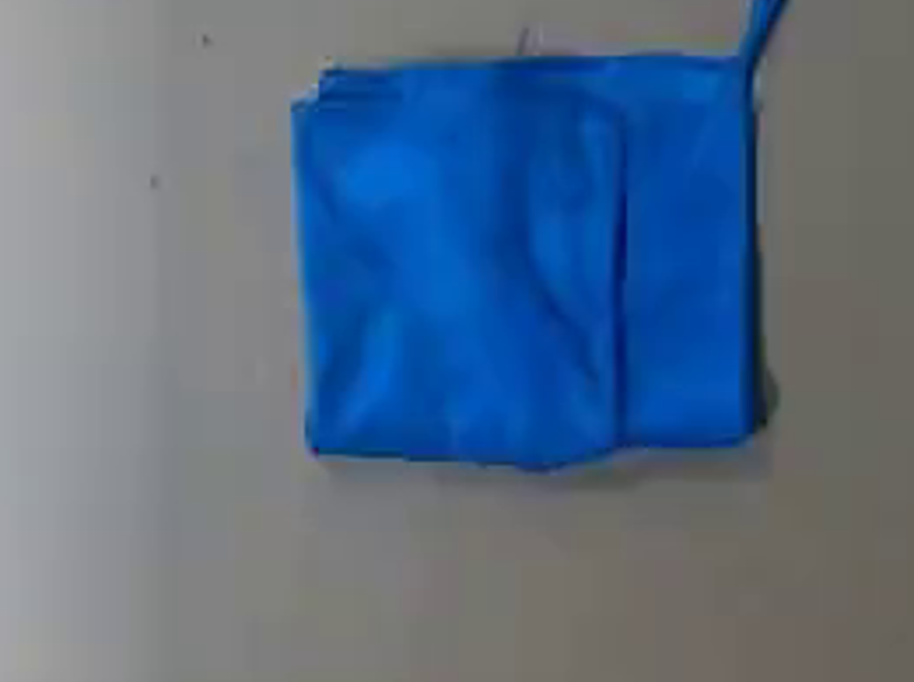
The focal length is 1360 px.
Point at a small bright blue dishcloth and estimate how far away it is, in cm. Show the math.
Pixel: (530, 292)
Edge pixels: (299, 201), (754, 201)
Span in pixels = 754 - 299 = 455 px
Actual span ≈ 16.9 cm
Depth = focal length × actual span / span in pixels = 1360 × 16.9 / 455 = 50.5 cm
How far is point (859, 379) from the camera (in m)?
0.518
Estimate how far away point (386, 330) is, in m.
0.514
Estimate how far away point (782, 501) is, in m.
0.528
